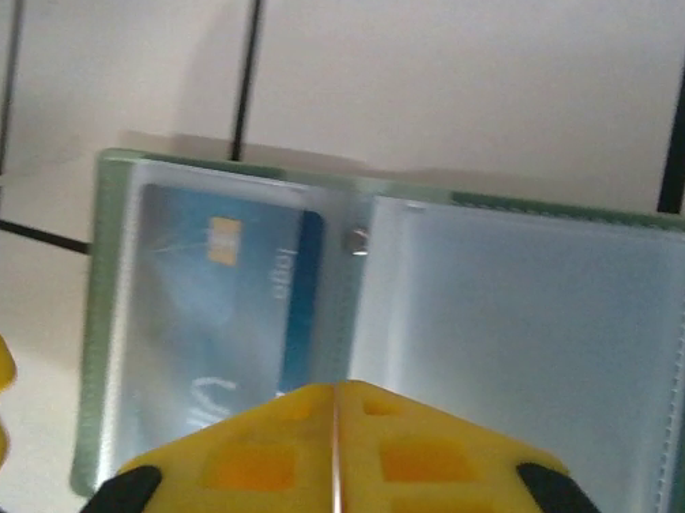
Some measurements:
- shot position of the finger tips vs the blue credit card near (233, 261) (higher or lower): lower
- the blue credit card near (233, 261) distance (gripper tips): 5 centimeters
